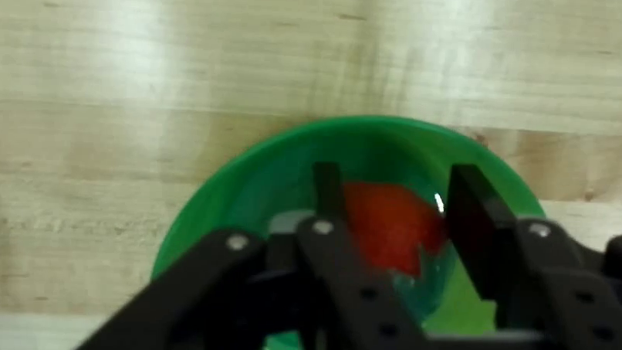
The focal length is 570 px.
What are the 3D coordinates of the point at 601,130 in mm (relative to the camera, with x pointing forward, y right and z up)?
(206, 105, 16)

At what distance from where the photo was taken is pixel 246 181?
0.195 meters

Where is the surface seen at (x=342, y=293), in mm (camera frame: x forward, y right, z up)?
(95, 5, -20)

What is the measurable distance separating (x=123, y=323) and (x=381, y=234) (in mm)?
85

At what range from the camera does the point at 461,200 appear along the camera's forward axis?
16.2cm

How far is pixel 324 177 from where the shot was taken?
0.153 meters

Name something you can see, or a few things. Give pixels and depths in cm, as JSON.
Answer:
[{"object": "red strawberry", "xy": [387, 223], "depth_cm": 16.3}]

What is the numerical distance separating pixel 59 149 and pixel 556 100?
17.3 cm

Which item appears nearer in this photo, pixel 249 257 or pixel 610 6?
pixel 249 257

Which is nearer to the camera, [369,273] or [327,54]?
[369,273]

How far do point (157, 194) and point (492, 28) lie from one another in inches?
5.04

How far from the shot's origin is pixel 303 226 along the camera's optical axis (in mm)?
125

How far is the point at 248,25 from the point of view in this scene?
18.1cm

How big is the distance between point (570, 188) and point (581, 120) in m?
0.026

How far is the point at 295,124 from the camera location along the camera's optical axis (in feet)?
0.635

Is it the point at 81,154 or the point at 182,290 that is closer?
the point at 182,290

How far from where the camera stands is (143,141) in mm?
190

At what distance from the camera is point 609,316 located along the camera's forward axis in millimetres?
93
